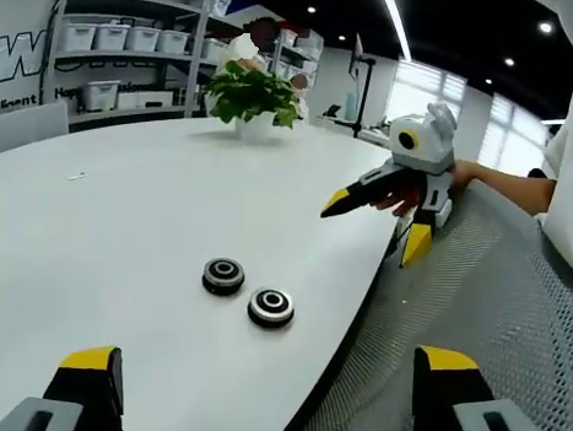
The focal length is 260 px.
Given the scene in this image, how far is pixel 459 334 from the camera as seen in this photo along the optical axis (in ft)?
0.508

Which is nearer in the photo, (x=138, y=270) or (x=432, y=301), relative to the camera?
(x=432, y=301)

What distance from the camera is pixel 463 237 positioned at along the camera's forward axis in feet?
0.831

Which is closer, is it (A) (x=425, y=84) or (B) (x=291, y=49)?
(B) (x=291, y=49)

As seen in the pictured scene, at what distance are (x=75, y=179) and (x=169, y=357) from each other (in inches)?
19.05

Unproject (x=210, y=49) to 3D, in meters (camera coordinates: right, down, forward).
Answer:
(-0.812, -1.827, 2.340)

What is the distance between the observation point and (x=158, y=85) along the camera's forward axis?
252.1 centimetres

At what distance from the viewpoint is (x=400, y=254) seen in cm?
38.2

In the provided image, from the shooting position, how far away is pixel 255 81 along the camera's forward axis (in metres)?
0.856

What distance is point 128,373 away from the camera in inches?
5.77

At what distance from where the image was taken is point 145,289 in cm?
23.2

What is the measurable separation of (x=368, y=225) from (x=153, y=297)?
1.311ft

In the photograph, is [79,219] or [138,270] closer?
[138,270]

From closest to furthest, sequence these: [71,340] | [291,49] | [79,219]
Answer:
[71,340]
[79,219]
[291,49]

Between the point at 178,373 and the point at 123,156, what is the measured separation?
0.635 meters

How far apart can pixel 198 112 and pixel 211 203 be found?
264.4 centimetres

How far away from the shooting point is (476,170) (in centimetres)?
30.5

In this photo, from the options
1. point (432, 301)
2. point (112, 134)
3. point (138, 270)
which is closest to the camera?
point (432, 301)

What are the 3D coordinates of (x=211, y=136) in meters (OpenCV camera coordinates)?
(-0.291, -0.311, 0.960)

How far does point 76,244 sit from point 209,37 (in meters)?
3.476

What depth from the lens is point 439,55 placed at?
3901 mm

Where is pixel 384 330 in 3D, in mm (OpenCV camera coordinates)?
(106, 122, 244)

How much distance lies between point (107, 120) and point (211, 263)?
105.68 inches
